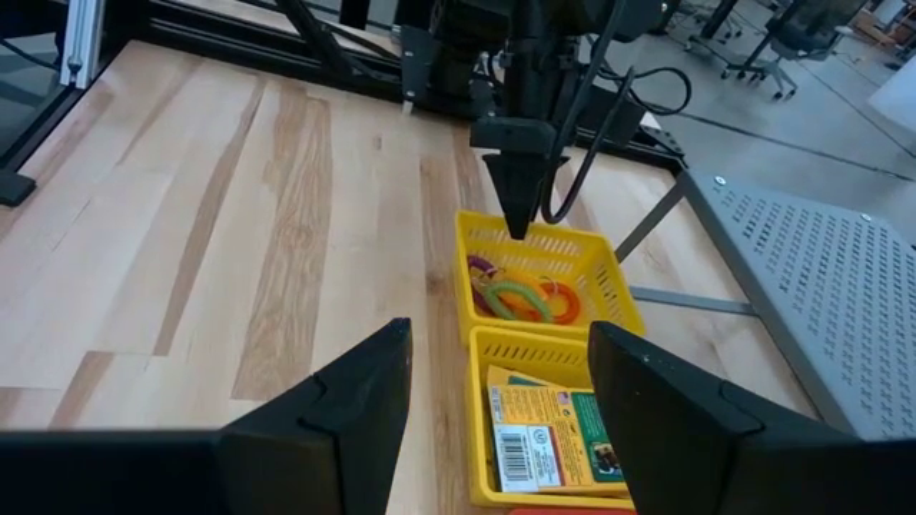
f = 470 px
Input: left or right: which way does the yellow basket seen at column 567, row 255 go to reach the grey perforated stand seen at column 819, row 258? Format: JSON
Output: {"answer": "right"}
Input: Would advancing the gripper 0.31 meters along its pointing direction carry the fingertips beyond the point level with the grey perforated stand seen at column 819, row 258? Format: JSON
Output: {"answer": true}
